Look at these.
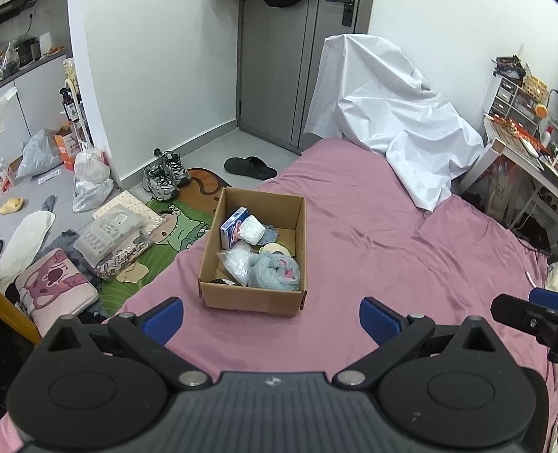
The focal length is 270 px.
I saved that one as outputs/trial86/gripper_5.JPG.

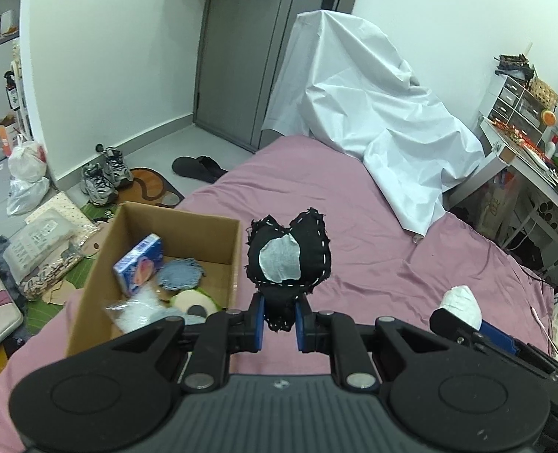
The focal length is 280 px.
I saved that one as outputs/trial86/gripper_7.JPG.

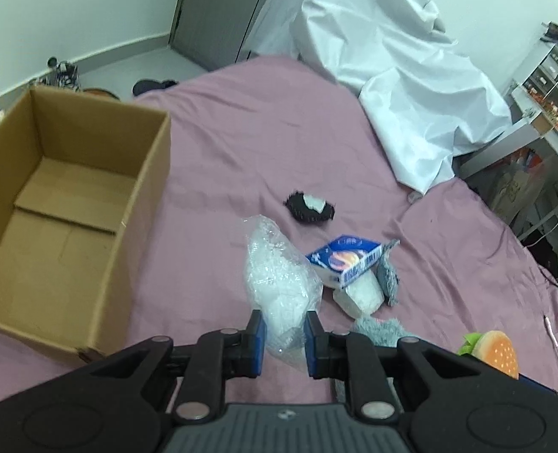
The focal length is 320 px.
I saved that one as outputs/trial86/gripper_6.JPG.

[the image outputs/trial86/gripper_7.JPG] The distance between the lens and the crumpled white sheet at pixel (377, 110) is 728 mm.
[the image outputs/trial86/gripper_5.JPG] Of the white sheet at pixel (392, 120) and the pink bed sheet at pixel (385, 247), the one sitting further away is the white sheet.
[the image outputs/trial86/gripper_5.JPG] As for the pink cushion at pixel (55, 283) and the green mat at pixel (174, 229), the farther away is the green mat.
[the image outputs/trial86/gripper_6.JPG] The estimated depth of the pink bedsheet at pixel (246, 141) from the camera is 396 mm.
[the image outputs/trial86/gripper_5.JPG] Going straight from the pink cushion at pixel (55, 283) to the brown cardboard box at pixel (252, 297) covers 908 mm.
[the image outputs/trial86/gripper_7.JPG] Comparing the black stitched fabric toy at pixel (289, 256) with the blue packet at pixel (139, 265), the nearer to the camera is the black stitched fabric toy.
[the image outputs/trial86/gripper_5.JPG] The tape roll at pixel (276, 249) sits 480 mm from the camera.
